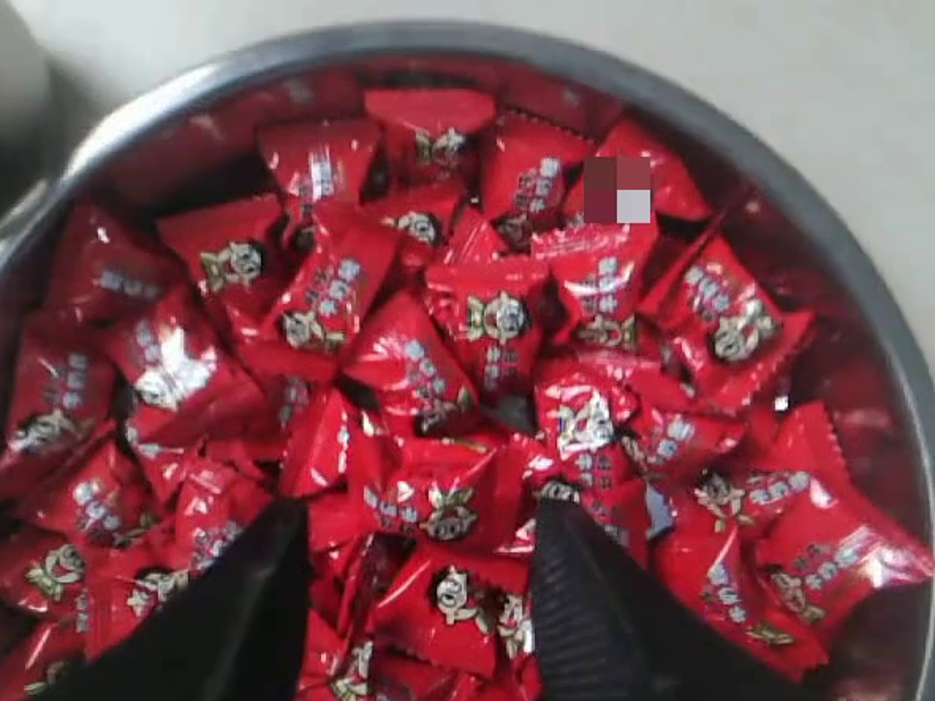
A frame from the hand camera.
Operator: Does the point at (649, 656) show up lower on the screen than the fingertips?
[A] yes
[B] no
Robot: A
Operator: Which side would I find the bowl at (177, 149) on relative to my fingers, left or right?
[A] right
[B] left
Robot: B
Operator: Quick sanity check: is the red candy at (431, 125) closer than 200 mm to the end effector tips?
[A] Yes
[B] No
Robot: A
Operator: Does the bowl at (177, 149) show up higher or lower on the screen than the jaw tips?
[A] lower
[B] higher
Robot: B
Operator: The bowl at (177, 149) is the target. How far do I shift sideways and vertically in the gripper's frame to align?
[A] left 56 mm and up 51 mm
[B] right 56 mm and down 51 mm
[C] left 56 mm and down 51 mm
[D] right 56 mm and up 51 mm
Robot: A
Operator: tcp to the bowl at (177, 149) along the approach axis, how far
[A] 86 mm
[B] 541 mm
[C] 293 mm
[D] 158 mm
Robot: A
